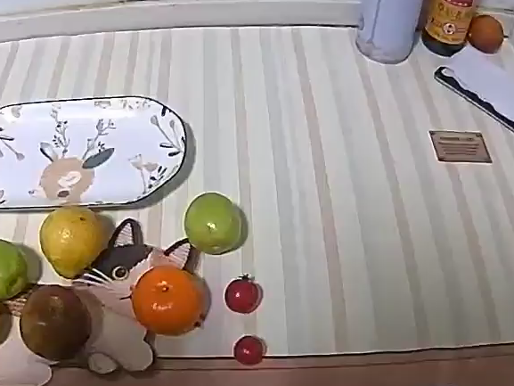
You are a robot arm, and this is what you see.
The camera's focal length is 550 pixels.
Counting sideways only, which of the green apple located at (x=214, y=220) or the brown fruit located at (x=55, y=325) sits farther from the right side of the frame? the brown fruit
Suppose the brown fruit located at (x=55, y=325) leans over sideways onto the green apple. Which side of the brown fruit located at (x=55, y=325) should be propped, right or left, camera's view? right
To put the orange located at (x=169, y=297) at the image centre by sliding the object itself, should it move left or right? right
